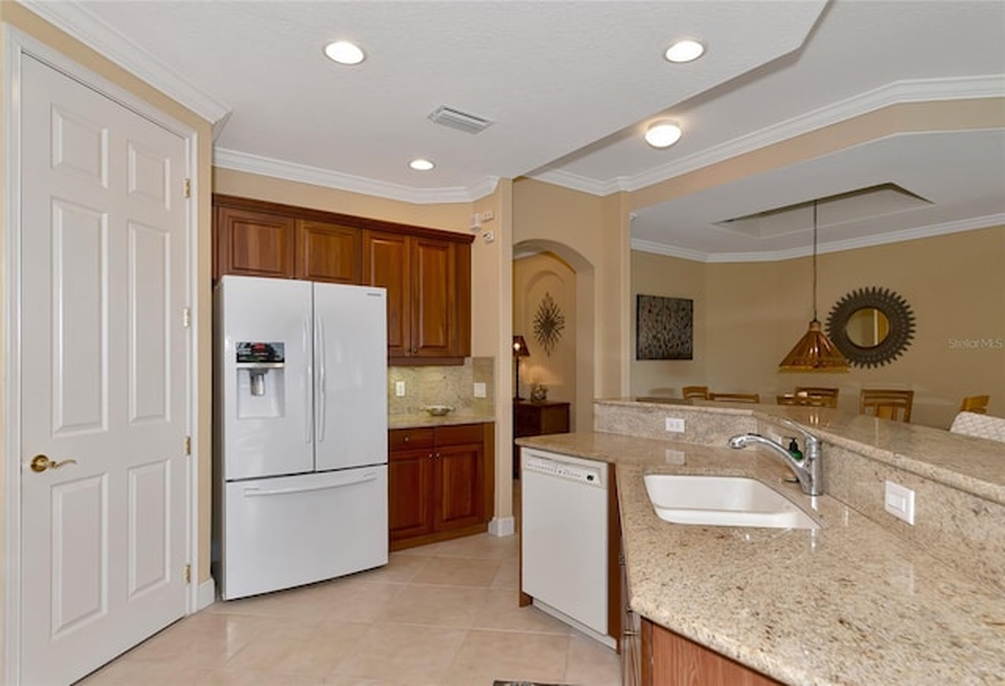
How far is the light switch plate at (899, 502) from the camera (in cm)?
134.5
